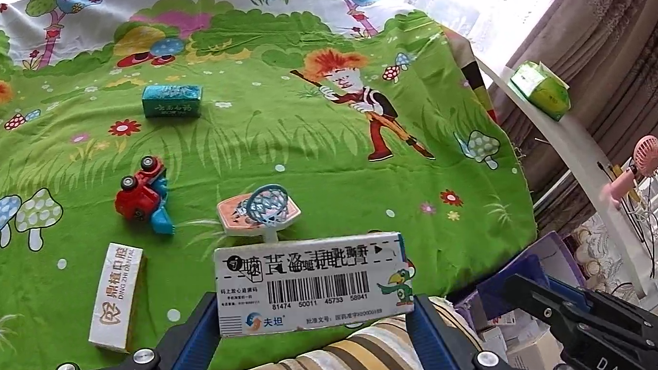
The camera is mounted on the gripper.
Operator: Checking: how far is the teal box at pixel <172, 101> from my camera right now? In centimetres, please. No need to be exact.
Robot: About 29 cm
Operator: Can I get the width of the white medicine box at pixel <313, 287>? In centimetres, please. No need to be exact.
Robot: About 3 cm
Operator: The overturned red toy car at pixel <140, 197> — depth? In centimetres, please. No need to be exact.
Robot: About 21 cm
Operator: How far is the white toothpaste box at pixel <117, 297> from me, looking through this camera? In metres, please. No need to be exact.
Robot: About 0.17 m
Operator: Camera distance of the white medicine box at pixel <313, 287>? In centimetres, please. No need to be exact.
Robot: About 11 cm
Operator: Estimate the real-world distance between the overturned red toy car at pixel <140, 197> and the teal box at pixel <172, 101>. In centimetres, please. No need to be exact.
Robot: About 14 cm
